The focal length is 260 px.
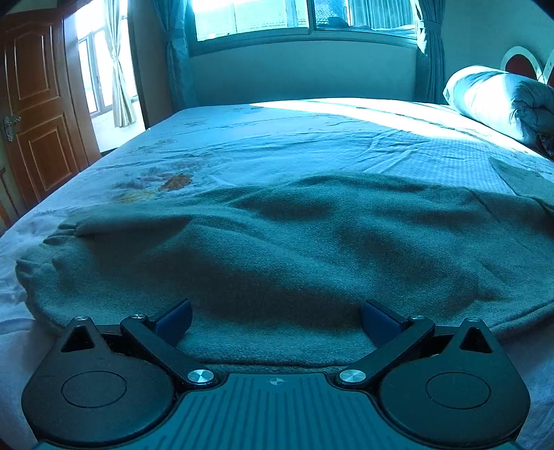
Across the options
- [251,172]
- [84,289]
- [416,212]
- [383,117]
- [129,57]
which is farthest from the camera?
[129,57]

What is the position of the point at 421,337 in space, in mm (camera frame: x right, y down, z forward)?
(51, 34, 76)

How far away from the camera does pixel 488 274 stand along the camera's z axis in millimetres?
150

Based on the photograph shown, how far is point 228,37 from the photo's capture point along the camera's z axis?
1321mm

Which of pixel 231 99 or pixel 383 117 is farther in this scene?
pixel 231 99

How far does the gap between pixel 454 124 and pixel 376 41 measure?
1.16 m

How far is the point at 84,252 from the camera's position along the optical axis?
18.7cm

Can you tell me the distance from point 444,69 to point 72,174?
2.95m

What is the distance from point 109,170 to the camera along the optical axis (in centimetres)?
49.4

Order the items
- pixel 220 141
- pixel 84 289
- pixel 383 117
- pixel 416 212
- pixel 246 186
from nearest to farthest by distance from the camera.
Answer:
pixel 84 289, pixel 416 212, pixel 246 186, pixel 220 141, pixel 383 117

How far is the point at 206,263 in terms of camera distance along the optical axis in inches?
6.91

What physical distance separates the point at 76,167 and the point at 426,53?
9.306ft

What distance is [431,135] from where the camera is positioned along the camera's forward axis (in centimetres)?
50.0

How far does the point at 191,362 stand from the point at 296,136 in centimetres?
51.2

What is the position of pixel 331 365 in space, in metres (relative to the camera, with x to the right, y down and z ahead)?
(0.028, 0.064, 0.120)

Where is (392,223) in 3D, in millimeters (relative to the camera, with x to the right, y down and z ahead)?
(98, -15, 205)

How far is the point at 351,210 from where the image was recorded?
22.3cm

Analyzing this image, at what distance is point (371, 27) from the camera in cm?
143.1

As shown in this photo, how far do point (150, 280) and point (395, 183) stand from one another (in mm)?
255

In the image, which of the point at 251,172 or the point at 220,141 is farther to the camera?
the point at 220,141

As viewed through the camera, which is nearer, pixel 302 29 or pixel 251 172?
pixel 251 172

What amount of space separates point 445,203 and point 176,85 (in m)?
1.67

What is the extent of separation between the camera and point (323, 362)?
12.1 centimetres
